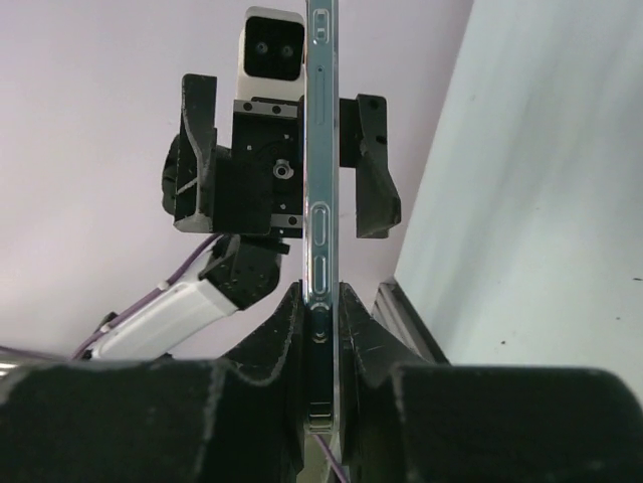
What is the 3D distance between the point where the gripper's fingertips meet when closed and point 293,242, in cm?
61.4

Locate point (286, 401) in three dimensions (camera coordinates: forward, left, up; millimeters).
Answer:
(71, 7, -29)

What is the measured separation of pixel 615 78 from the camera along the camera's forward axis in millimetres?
315

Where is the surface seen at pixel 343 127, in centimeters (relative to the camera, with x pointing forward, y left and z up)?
(28.4, -1.2, 8.4)

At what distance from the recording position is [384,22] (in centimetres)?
64.6

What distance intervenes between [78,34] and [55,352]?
1.994 feet

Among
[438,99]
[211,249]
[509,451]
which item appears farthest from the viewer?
[438,99]

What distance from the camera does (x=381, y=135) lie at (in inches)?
10.38

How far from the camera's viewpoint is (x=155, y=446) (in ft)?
0.100

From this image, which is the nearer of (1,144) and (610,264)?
(610,264)

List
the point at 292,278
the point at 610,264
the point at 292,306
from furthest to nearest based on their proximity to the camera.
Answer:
the point at 292,278 → the point at 610,264 → the point at 292,306

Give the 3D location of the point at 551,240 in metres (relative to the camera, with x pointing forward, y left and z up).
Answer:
(0.357, -0.206, 0.003)

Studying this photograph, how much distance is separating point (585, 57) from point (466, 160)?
0.667ft

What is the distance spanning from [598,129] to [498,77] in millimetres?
207

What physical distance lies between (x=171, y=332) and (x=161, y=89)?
0.430 metres

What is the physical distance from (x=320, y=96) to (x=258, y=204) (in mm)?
148

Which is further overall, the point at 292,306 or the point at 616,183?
the point at 616,183

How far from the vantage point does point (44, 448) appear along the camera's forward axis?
0.031m

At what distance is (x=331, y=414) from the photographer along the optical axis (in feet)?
0.367

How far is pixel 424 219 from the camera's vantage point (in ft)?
2.150

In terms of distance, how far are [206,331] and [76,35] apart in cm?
55.8

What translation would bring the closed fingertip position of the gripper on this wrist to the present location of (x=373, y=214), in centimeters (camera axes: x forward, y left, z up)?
(8.1, -2.9, 3.4)

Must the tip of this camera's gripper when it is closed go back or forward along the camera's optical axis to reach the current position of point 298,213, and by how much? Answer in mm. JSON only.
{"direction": "forward", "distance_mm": 135}

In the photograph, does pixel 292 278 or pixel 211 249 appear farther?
pixel 292 278

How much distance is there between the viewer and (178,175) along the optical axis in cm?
24.8

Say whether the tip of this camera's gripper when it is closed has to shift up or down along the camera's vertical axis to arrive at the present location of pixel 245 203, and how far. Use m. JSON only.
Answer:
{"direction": "up", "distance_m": 0.044}

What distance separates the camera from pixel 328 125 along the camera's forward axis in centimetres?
12.4
